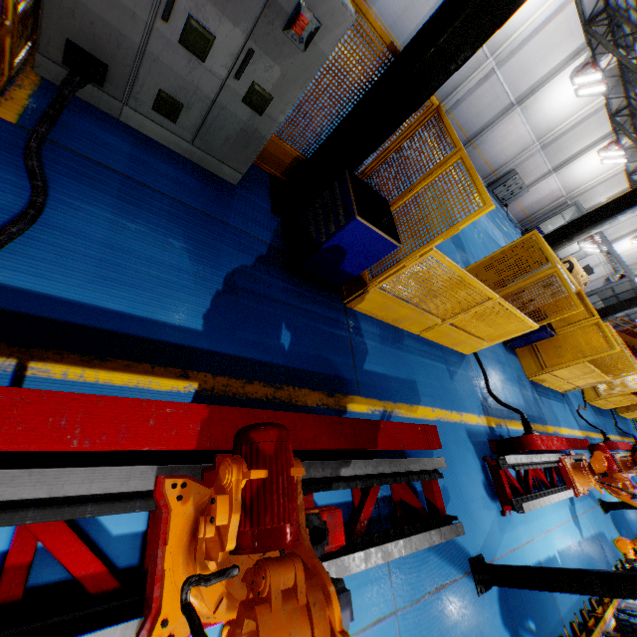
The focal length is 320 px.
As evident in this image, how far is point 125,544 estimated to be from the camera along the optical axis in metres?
1.98

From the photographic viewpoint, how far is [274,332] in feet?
11.7

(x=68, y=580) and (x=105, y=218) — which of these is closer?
(x=68, y=580)

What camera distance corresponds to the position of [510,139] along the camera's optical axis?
2275 cm

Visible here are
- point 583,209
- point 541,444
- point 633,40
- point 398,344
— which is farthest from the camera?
point 583,209

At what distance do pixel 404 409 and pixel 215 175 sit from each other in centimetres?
409

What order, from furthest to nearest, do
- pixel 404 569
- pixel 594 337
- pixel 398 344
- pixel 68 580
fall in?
pixel 594 337, pixel 398 344, pixel 404 569, pixel 68 580

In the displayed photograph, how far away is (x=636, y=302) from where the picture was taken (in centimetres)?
1282

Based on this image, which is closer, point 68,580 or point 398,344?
point 68,580

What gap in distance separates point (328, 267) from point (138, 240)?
2.17 m

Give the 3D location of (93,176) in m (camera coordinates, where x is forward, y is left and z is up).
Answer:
(2.91, 2.06, 1.30)

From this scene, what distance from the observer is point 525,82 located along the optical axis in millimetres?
19484

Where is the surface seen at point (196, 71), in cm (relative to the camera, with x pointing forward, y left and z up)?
(307, 118, 238)

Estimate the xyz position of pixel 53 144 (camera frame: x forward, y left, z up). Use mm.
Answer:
(2787, 2321, 1520)

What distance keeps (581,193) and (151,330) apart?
3695cm

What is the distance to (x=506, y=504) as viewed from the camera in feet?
16.8

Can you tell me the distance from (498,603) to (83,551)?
4990mm

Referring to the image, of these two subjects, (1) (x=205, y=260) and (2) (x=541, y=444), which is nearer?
(1) (x=205, y=260)

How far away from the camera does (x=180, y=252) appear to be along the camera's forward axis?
320 centimetres

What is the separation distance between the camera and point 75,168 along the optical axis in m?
2.83

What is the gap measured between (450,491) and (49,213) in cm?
554

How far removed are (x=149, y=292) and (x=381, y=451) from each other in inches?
123

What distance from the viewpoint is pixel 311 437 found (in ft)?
8.26
